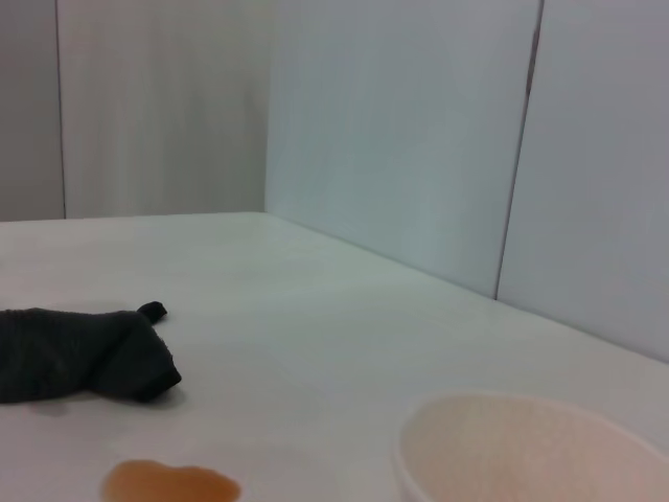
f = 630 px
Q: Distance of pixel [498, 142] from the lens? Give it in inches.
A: 21.6 inches
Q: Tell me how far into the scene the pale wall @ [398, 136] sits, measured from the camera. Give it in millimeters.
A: 638 millimeters
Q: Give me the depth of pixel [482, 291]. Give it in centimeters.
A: 57.0 centimeters
